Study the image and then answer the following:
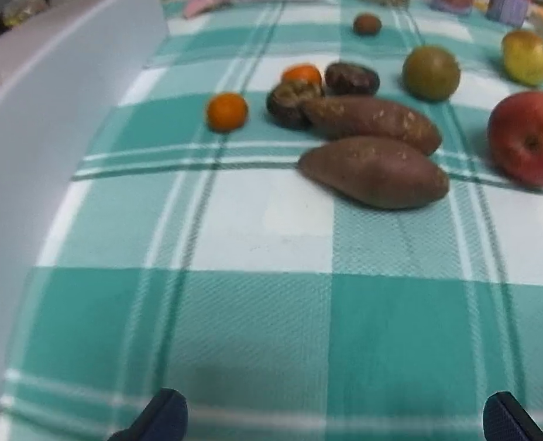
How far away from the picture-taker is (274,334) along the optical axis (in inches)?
6.38

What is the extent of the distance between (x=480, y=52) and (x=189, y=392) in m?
0.448

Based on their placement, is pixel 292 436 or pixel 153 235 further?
pixel 153 235

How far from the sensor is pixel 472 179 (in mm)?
213

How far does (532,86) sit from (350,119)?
0.844 ft

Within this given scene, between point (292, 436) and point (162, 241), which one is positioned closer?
point (292, 436)

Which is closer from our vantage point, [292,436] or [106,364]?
[292,436]

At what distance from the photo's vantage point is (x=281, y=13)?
44.0 centimetres

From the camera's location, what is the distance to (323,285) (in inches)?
6.90

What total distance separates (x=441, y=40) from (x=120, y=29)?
13.89 inches

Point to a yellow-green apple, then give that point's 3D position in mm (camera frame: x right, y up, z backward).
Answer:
(525,56), at (237, 180, -269)

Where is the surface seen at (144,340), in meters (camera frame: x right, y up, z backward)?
(-0.066, -0.057, -0.168)

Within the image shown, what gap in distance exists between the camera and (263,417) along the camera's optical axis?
13.8 cm

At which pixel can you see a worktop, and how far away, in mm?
(279,325), 165 mm

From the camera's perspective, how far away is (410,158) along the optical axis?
18.3cm

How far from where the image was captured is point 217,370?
154 millimetres

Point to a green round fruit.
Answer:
[430,73]

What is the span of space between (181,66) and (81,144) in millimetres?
145

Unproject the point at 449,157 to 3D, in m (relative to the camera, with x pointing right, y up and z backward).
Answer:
(0.120, 0.048, -0.227)

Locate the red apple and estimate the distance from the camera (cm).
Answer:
(534, 138), 17.9 cm

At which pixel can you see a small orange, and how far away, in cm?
[227,112], 25.4 cm

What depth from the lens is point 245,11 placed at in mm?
462
